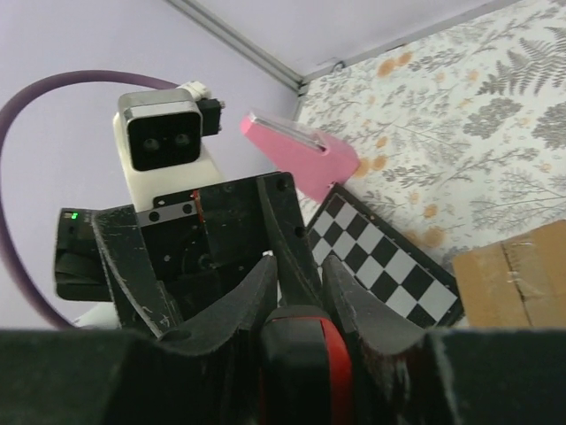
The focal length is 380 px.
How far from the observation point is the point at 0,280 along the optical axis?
2.178 ft

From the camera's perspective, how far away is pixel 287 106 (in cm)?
98.5

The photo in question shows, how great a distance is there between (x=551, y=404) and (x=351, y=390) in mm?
53

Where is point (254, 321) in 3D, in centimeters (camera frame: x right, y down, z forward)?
(-0.7, 2.6, 8.9)

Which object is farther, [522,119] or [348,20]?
[348,20]

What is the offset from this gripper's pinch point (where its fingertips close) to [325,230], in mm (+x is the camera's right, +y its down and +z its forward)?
(64, 10, 490)

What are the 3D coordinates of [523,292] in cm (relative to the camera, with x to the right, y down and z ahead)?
(18.1, 6.0, 27.6)

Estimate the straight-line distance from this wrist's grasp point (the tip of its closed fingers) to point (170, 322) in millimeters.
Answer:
79

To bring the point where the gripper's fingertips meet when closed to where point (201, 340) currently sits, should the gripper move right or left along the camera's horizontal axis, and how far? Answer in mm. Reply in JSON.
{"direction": "left", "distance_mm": 22}

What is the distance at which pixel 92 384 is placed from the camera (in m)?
0.032

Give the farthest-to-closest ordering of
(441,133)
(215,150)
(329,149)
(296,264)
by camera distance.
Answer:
(215,150)
(329,149)
(441,133)
(296,264)

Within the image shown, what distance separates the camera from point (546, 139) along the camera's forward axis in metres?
0.423

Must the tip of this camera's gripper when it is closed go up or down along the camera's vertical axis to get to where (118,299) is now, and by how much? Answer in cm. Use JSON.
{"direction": "down", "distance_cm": 2.7}

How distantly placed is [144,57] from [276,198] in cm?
68.0

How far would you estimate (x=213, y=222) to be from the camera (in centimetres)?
23.5

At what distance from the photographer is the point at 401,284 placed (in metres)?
0.484

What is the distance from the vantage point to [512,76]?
1.595 feet

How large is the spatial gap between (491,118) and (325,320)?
0.502m

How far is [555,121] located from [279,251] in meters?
0.392

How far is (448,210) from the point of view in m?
0.491

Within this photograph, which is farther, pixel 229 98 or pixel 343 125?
pixel 229 98

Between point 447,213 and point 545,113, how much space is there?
16.1 centimetres

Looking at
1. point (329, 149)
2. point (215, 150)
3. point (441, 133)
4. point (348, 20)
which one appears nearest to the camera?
point (441, 133)

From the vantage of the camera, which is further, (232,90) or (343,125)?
(232,90)

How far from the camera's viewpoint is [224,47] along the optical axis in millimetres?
879

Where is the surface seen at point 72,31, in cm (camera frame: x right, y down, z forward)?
(-38.0, -32.7, 70.9)

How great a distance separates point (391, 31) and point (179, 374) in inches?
30.65
